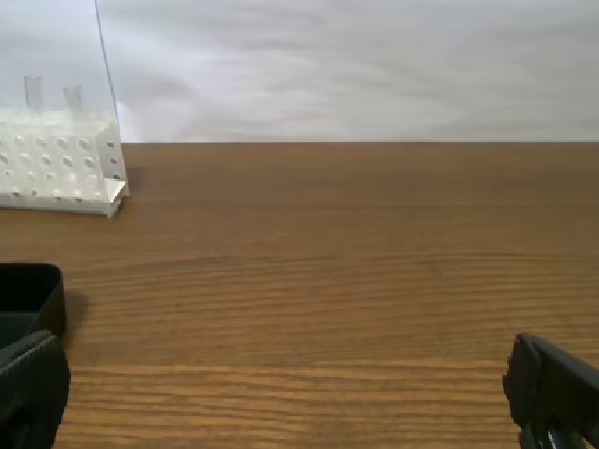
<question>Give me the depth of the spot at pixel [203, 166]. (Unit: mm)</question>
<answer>The spot at pixel [203, 166] sits about 561 millimeters away.</answer>
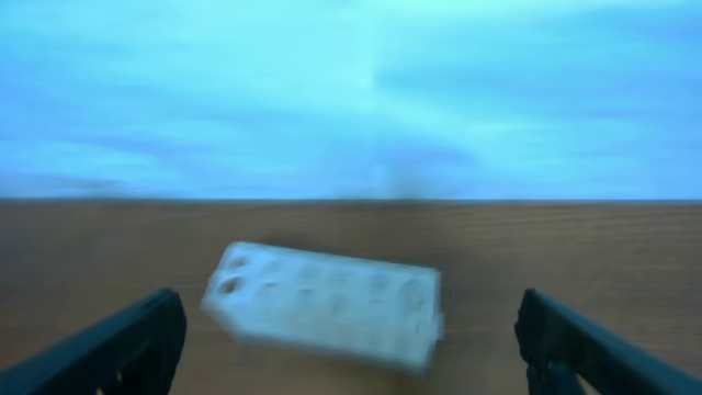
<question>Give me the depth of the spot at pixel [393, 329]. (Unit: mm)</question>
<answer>The spot at pixel [393, 329] sits about 263 millimeters away.</answer>
